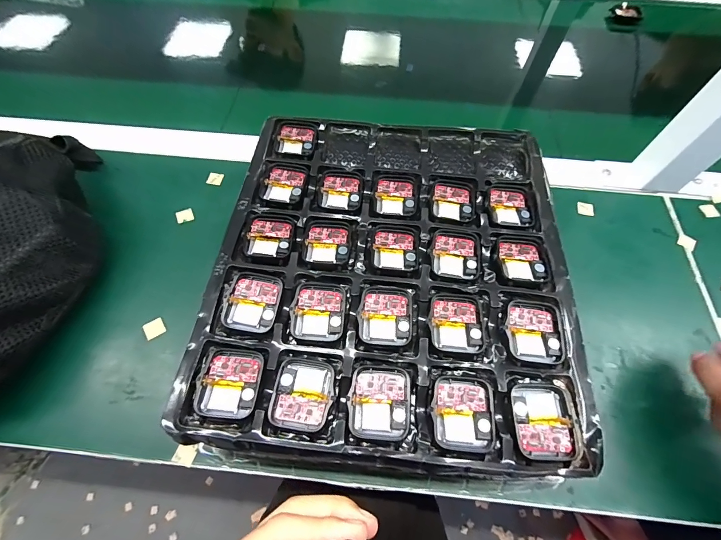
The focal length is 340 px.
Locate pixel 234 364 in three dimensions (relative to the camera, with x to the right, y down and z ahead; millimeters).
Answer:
(-82, 62, 221)

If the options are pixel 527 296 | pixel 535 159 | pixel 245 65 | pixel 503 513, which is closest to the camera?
pixel 527 296

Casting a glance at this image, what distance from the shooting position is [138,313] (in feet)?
0.98

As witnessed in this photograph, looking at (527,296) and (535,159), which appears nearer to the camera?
(527,296)

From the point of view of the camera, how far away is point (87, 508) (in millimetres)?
799

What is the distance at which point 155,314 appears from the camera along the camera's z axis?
0.987ft

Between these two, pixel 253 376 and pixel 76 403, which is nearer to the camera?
pixel 253 376

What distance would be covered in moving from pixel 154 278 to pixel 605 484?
15.89 inches

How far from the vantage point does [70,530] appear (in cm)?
77.5

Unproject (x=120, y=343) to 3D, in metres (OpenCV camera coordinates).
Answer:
(-0.206, 0.063, 0.290)

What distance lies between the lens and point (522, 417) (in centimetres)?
20.8

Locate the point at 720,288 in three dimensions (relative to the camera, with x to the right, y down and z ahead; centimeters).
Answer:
(33.8, 1.7, 31.8)

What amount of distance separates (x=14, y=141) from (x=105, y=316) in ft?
0.58

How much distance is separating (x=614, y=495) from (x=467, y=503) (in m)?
0.73

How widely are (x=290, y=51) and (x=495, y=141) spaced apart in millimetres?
1007

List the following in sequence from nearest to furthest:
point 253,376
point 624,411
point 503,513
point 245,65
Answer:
point 253,376 < point 624,411 < point 503,513 < point 245,65

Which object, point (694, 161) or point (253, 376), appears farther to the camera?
point (694, 161)

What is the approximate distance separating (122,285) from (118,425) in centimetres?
11.8

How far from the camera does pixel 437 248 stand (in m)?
0.27

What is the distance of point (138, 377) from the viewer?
280 millimetres

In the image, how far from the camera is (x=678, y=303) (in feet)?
1.01

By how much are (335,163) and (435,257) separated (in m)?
0.14

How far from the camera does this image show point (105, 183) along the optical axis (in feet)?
1.19
